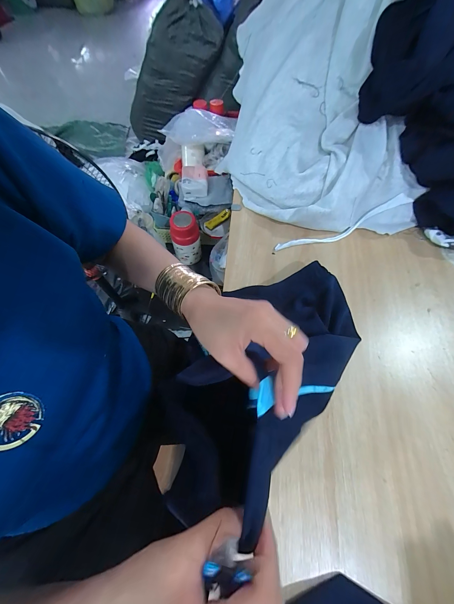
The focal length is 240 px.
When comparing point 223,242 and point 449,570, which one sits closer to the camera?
point 449,570

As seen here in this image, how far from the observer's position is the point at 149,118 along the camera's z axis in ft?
6.287

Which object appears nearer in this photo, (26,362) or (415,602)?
(26,362)

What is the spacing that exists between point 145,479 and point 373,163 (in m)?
0.767

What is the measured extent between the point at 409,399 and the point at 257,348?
1.067 ft

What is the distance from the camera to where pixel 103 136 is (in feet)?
7.362

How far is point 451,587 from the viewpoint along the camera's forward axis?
284 millimetres

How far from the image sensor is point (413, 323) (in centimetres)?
44.3

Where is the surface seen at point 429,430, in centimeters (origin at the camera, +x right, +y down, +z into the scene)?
(30.6, 19.4, 36.1)

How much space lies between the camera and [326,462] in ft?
1.122

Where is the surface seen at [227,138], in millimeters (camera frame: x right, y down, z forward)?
(2, -603, 880)

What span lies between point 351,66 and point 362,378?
658 millimetres

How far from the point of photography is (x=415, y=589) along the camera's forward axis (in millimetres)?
285

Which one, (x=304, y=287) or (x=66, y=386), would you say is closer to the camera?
(x=66, y=386)

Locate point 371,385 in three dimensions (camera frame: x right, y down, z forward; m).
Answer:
(0.237, 0.138, 0.393)

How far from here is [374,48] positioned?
1.590 feet

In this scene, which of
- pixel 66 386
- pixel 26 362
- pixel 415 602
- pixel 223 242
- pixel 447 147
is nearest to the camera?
pixel 26 362

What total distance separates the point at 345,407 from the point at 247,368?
256 mm

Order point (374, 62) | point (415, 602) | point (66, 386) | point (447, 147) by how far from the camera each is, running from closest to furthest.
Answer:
point (66, 386), point (415, 602), point (447, 147), point (374, 62)

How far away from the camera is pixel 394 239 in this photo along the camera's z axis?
53.6 centimetres

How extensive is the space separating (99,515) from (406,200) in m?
0.803

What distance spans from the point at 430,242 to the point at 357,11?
516 millimetres

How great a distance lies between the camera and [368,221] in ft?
1.792
